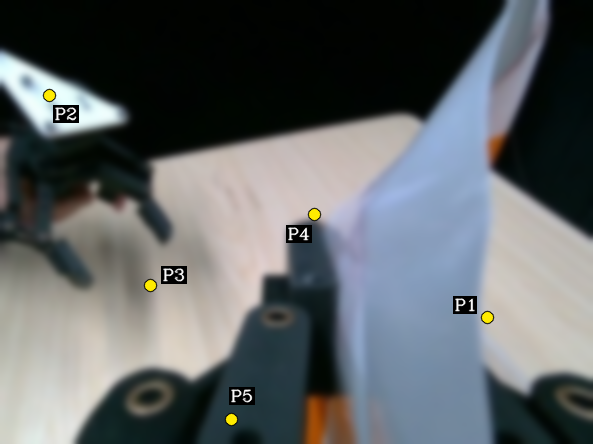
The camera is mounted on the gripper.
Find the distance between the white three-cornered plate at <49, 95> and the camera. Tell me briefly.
Around 0.267 metres.
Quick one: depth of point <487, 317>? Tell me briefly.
0.358 metres, roughly.
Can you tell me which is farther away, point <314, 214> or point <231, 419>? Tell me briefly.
Point <314, 214> is farther.
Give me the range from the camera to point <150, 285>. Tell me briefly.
It's roughly 0.387 metres from the lens.
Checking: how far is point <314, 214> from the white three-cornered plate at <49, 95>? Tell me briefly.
It comes to 0.290 metres.
